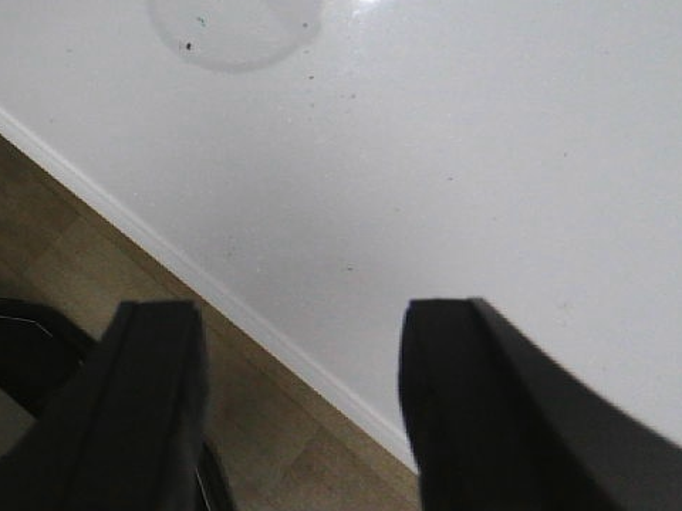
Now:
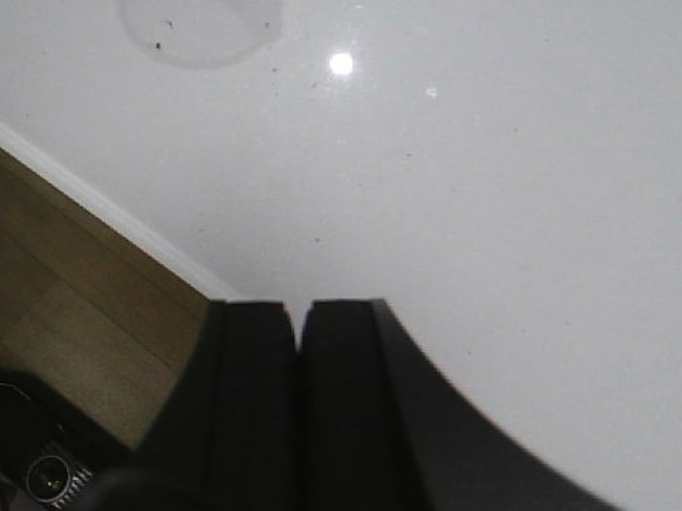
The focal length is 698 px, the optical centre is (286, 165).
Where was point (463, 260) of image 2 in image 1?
[500, 295]
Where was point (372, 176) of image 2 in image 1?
[410, 200]
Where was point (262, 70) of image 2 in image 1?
[297, 76]
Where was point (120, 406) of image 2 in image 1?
hidden
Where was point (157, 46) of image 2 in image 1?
[187, 46]
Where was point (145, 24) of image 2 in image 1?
[175, 20]
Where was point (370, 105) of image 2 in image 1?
[410, 120]
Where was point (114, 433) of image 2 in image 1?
hidden
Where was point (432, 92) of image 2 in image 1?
[478, 108]
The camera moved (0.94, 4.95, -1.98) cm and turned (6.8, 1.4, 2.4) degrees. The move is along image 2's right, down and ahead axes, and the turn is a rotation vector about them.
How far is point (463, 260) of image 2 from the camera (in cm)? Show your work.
In image 1: (500, 295)
Lens distortion: small
Corrected for the turn = (500, 295) rotated by (-6.8, -1.4, -2.4) degrees = (494, 373)
Parallax in y = 373 − 260 = 113 px
Pixels from centre = 373 − 165 = 208 px
Depth = (focal length × move down − pixels from centre × move ahead) ÷ parallax = (698 × 4.95 − 208 × (-1.98)) ÷ 113 = (3455.1 − (-411.84)) ÷ 113 = 3866.94 ÷ 113 = 34.2 cm
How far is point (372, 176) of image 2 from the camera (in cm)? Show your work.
In image 1: (410, 200)
Lens distortion: small
Corrected for the turn = (410, 200) rotated by (-6.8, -1.4, -2.4) degrees = (397, 279)
Parallax in y = 279 − 176 = 103 px
Pixels from centre = 279 − 165 = 114 px
Depth = (focal length × move down − pixels from centre × move ahead) ÷ parallax = (698 × 4.95 − 114 × (-1.98)) ÷ 103 = (3455.1 − (-225.72)) ÷ 103 = 3680.82 ÷ 103 = 35.7 cm
